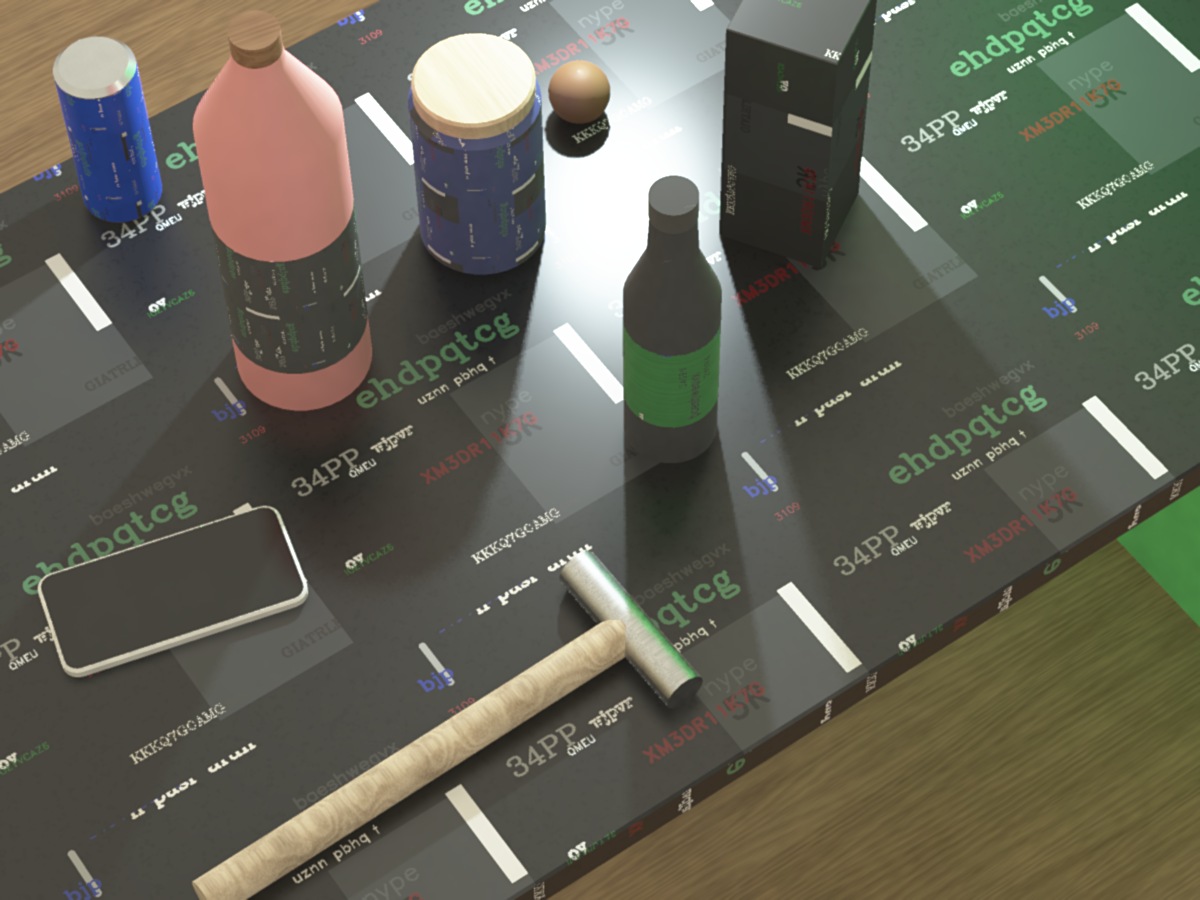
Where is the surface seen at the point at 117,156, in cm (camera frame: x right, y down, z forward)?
(-31.5, -19.1, 195.6)

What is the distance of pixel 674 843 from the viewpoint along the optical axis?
8.555ft

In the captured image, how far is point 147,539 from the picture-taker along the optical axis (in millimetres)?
1873

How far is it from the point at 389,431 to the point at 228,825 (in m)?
0.29

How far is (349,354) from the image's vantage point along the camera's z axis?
1904 mm

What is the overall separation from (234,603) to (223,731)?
0.279ft

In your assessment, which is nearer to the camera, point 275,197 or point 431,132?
point 275,197

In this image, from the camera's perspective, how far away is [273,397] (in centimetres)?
192.1

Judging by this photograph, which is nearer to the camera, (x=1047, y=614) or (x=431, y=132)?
(x=431, y=132)

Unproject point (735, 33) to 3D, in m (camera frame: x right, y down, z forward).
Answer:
(0.083, -0.255, 1.837)

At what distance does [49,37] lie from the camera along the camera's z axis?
314.6 cm

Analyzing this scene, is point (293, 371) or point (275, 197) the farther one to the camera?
point (293, 371)

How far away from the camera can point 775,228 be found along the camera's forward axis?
1973mm

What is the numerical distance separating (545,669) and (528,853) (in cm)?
11.2

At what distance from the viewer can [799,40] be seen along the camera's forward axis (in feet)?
6.01

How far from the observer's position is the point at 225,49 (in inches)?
123.38

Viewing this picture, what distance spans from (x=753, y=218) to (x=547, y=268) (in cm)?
14.0
